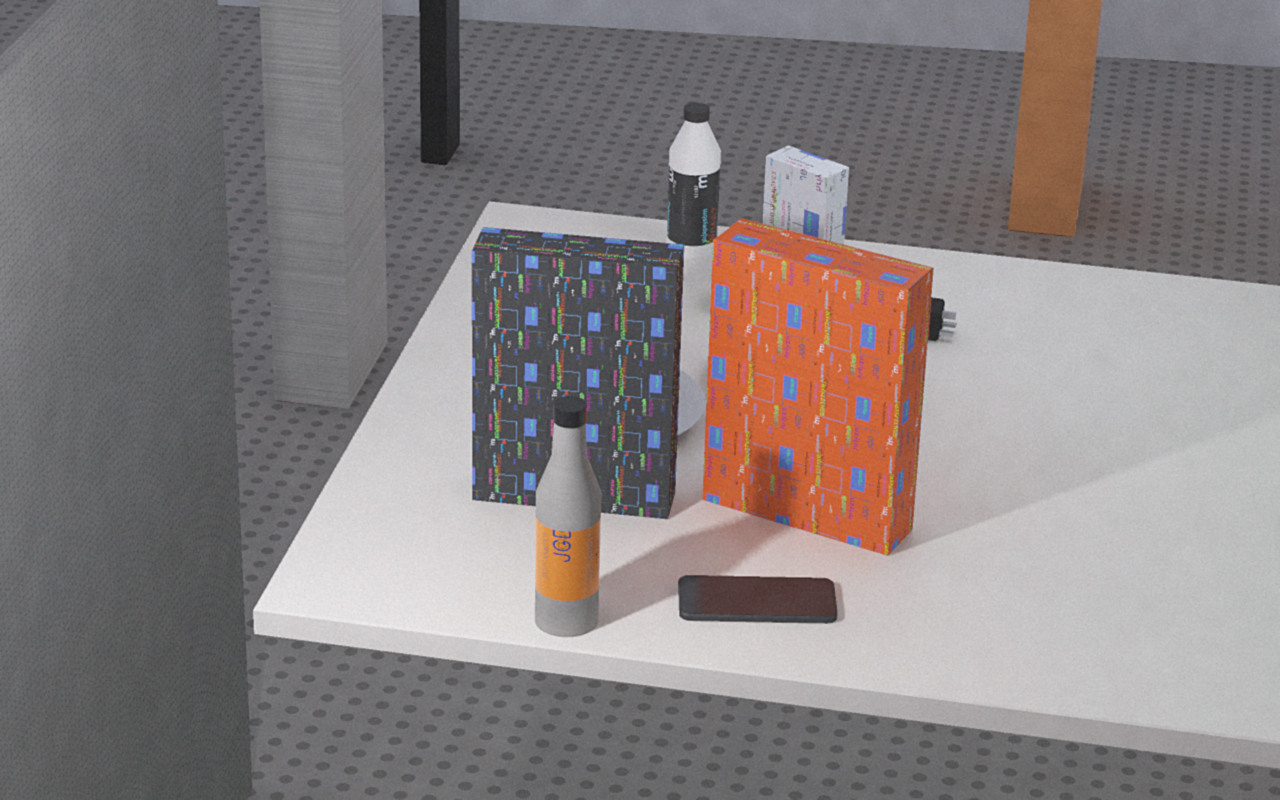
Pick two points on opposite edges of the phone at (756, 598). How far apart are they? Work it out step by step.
Physical size ~ 14.9 cm
Endpoints: (678, 597), (835, 600)
Size in pixels = sqrt((835 - 678)**2 + (600 - 597)**2) = 157 px
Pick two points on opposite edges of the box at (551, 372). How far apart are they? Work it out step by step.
Physical size ~ 20.5 cm
Endpoints: (472, 369), (679, 377)
Size in pixels = sqrt((679 - 472)**2 + (377 - 369)**2) = 207 px
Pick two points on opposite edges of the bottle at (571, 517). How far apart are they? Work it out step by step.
Physical size ~ 5.8 cm
Endpoints: (536, 517), (600, 517)
Size in pixels = 600 - 536 = 64 px
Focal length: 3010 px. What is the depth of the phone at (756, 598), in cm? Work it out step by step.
Distance from the camera = focal length * physical size / size in pixels = 3010 * 14.9 / 157 = 285.7 cm
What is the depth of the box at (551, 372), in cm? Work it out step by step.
Distance from the camera = focal length * physical size / size in pixels = 3010 * 20.5 / 207 = 298.1 cm
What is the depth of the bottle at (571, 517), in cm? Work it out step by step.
Distance from the camera = focal length * physical size / size in pixels = 3010 * 5.8 / 64 = 272.8 cm
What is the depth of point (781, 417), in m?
2.93
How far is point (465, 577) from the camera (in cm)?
288.1
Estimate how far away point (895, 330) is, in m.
2.82
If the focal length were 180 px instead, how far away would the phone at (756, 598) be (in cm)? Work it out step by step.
Distance from the camera = focal length * physical size / size in pixels = 180 * 14.9 / 157 = 17.1 cm
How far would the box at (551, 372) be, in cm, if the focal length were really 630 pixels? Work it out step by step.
Distance from the camera = focal length * physical size / size in pixels = 630 * 20.5 / 207 = 62.4 cm
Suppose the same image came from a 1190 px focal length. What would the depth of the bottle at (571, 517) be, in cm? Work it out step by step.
Distance from the camera = focal length * physical size / size in pixels = 1190 * 5.8 / 64 = 107.8 cm
